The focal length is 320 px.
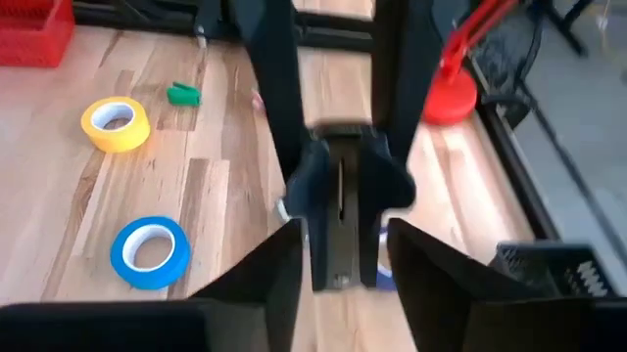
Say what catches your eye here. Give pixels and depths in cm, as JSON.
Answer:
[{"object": "dark stapler", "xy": [341, 227], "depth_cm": 9.2}]

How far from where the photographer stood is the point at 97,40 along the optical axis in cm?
43.5

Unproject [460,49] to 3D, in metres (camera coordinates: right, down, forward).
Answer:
(0.193, -0.175, 0.433)

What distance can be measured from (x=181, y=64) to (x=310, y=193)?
43.4cm

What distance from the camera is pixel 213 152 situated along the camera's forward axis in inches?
14.60

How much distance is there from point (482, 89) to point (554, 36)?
2845 millimetres

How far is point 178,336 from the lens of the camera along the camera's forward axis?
0.117 ft

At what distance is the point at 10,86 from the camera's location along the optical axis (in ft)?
1.211

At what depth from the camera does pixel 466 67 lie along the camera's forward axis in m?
0.530

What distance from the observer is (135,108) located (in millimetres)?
353

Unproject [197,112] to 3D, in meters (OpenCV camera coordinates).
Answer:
(-0.156, -0.080, 0.398)

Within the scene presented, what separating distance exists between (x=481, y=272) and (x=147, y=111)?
41.5 cm

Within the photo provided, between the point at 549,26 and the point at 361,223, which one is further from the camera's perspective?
the point at 549,26

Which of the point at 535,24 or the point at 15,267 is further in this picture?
the point at 535,24

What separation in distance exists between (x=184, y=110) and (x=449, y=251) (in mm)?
392

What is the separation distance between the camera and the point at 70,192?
0.315 metres

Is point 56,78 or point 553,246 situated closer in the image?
point 553,246

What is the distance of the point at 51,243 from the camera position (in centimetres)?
28.7
